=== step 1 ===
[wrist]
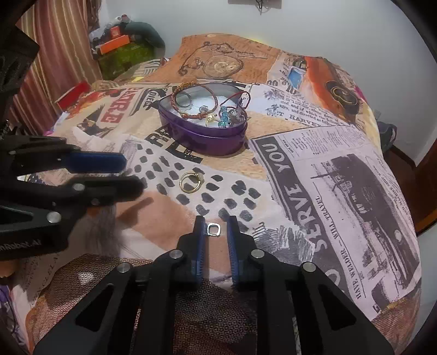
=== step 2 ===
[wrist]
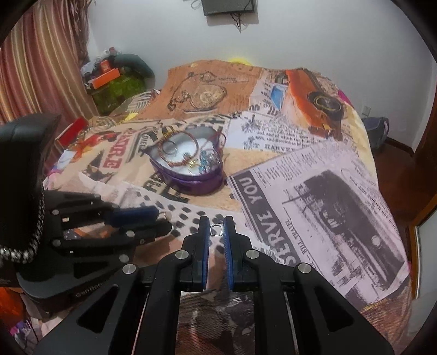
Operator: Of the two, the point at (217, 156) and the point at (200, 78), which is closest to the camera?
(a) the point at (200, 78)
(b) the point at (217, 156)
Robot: b
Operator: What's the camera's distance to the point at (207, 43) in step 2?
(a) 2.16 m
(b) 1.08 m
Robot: b
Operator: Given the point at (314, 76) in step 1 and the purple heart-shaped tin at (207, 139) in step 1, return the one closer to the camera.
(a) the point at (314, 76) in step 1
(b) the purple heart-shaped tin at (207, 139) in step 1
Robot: b
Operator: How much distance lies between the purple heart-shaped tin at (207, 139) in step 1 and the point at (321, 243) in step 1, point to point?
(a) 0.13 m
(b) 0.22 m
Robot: a
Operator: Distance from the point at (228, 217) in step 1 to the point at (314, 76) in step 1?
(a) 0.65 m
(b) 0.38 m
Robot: a
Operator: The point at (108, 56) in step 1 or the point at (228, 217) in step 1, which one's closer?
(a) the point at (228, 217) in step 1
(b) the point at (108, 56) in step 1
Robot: a
